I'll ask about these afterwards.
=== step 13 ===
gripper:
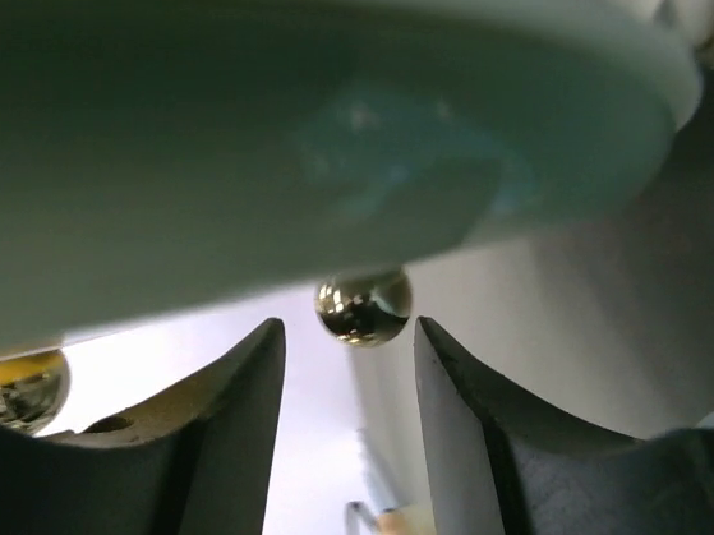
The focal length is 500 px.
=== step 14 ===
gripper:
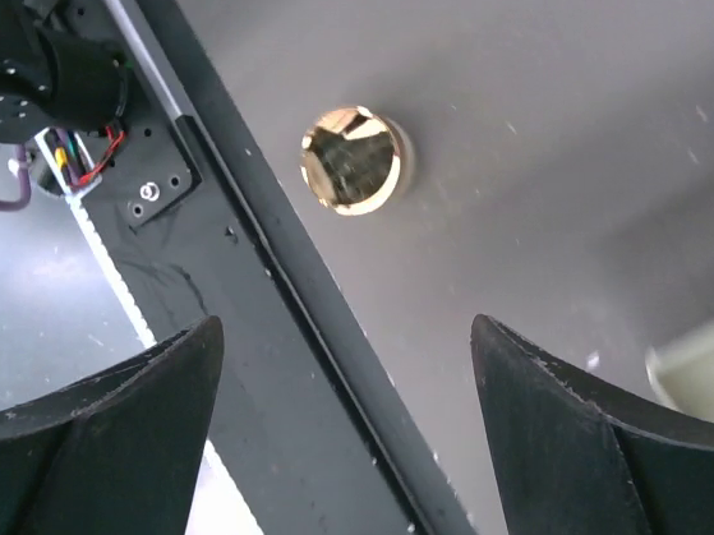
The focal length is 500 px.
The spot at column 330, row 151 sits twenty-seven centimetres from the camera.
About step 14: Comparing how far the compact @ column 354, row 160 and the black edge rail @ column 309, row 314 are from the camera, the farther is the black edge rail.
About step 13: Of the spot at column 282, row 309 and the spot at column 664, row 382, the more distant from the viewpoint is the spot at column 282, row 309.
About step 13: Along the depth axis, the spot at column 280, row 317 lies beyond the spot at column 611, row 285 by sixty-six centimetres.
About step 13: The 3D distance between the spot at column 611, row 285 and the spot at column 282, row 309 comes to sixty-nine centimetres.
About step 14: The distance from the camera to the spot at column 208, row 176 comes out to thirty-five centimetres.
